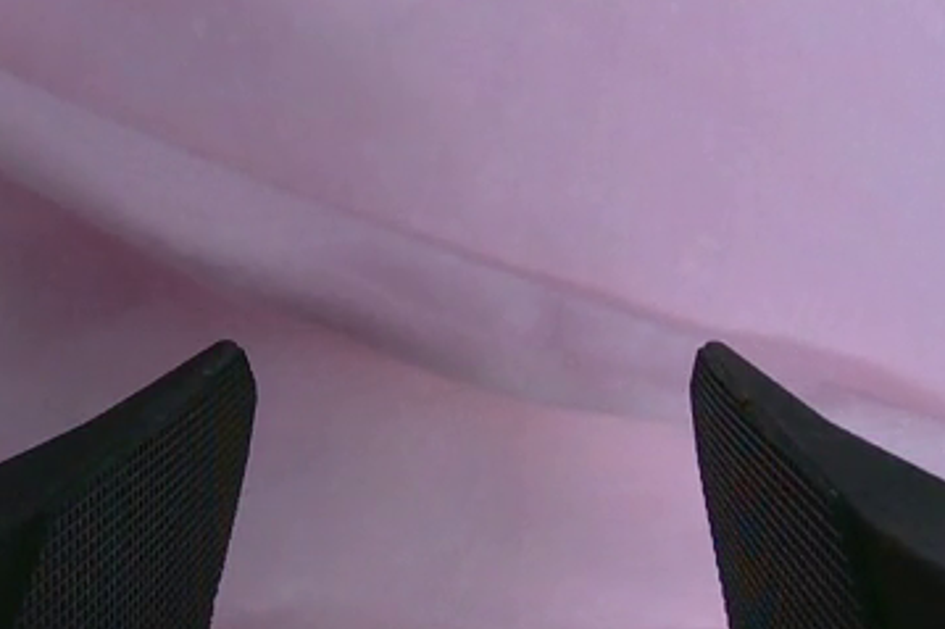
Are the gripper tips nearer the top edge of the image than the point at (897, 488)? yes
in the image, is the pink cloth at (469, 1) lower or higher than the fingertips higher
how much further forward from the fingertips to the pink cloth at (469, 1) 7.2 cm
